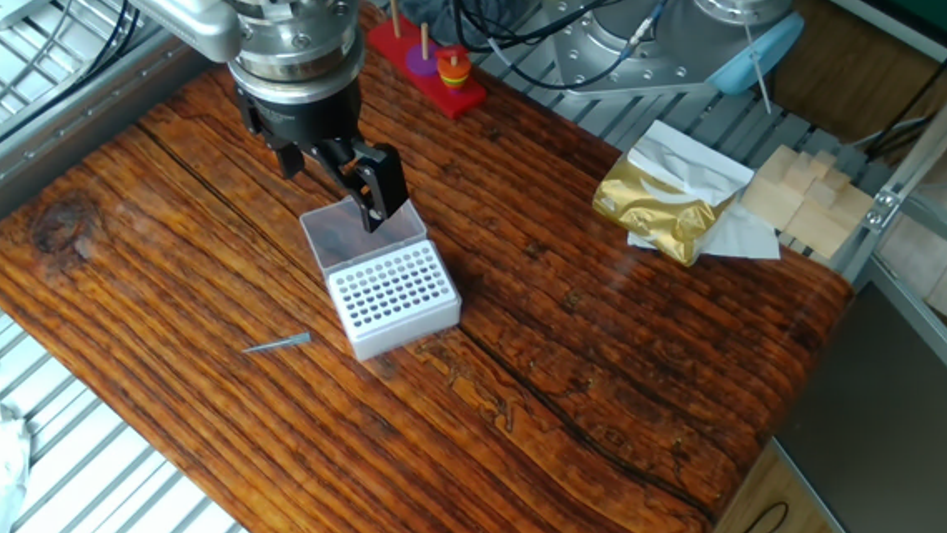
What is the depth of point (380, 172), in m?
0.545
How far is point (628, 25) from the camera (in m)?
0.973
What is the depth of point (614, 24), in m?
0.982
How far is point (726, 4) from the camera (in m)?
0.822
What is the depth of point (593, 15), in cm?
102.0
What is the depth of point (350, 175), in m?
0.579
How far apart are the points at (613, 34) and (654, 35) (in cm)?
7.1
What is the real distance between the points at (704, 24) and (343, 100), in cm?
50.4
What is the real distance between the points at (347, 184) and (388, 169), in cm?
4.1
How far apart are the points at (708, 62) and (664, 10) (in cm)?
8.1
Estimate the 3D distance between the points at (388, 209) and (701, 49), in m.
0.493
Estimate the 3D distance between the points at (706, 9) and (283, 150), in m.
0.495
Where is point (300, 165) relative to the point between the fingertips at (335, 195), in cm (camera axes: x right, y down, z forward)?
-3.2, -2.7, 1.2
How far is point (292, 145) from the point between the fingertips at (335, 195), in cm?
5.4
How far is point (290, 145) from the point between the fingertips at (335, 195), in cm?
5.5
